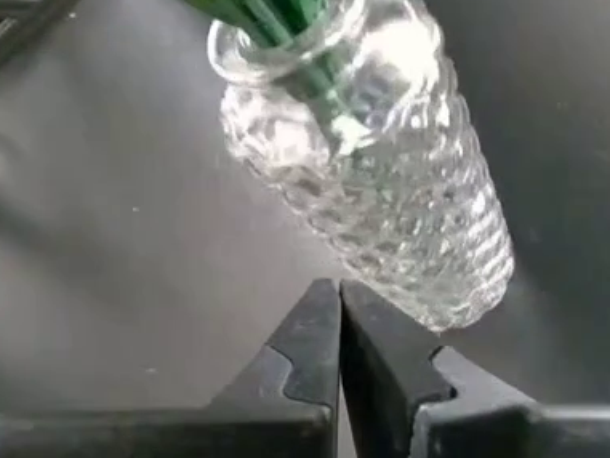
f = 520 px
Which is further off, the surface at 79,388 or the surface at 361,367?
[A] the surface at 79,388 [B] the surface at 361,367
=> A
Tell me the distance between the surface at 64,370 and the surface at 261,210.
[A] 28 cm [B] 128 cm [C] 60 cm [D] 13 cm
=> D
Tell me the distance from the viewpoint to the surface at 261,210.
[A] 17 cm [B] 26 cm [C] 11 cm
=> B
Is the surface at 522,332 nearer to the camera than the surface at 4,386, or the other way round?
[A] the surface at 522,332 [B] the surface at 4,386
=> A
